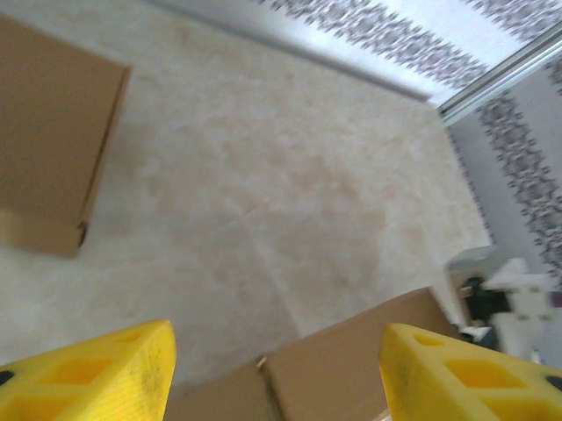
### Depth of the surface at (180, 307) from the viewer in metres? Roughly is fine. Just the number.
0.29

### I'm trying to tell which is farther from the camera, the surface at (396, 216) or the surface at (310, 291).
surface at (396, 216)

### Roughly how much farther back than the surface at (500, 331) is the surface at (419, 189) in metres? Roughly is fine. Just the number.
0.38

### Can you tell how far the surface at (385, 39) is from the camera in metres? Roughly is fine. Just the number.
0.57

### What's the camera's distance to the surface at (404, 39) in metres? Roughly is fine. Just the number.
0.58

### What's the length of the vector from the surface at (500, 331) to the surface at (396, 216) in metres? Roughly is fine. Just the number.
0.33

